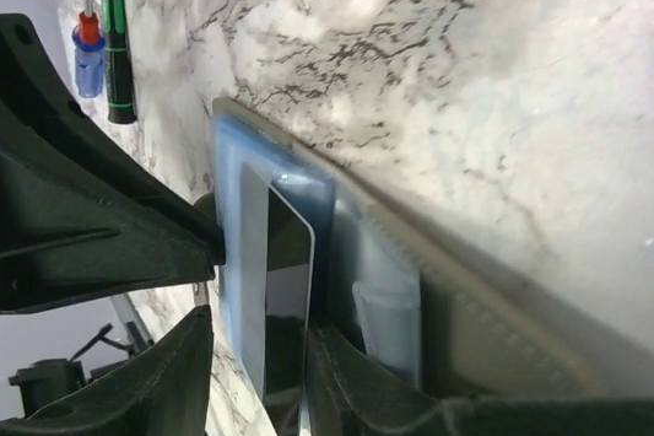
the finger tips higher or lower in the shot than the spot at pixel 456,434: higher
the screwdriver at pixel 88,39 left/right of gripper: left
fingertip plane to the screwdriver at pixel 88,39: 0.271 m
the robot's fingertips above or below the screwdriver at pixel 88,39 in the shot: below
